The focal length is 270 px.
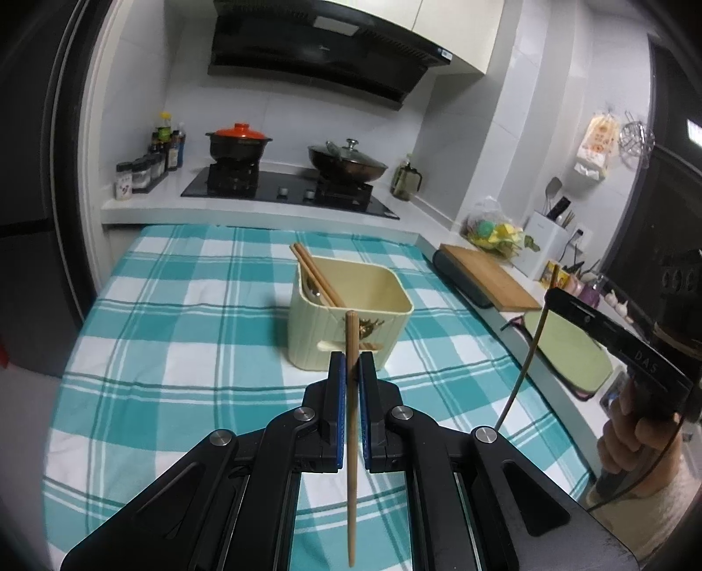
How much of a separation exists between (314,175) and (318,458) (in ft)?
4.153

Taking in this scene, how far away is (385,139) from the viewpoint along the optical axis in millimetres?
1203

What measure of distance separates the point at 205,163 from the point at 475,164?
1154 mm

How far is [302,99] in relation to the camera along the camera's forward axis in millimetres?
978

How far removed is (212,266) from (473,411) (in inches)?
22.73

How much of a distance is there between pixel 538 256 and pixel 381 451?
1.066 meters

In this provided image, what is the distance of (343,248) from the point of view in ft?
2.463

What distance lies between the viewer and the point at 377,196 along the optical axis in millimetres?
1180

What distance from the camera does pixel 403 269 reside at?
75.5cm

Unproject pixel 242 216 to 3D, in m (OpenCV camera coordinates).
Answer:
(-0.287, -0.202, 0.677)

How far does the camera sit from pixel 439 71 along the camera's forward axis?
3.148 ft

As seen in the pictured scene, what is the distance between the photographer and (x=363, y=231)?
32.36 inches

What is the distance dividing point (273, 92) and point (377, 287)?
104.4cm

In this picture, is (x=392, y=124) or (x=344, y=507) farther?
(x=392, y=124)

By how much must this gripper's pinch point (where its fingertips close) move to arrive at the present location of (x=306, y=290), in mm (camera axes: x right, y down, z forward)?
(-63, -35, 271)

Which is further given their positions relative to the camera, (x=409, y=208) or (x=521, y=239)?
(x=409, y=208)

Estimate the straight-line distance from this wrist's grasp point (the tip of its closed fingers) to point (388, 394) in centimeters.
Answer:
3.8

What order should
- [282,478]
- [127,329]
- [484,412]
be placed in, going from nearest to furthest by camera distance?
[282,478]
[127,329]
[484,412]

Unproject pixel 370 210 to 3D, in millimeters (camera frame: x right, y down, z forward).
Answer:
(78, -285, 933)

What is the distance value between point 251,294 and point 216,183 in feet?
1.743

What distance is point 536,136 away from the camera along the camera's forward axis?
30.12 inches

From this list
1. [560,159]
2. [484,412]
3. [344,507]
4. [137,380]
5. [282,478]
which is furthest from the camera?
[560,159]

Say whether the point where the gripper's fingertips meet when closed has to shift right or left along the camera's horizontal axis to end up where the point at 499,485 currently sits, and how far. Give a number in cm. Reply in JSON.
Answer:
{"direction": "right", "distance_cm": 3.9}

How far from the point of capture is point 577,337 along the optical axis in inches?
22.25

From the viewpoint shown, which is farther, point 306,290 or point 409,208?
point 409,208

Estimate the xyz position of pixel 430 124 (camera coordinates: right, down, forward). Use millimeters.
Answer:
(409, -832, 1124)

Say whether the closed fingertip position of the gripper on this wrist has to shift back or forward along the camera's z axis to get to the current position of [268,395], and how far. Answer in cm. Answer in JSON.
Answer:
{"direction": "forward", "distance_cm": 20.3}
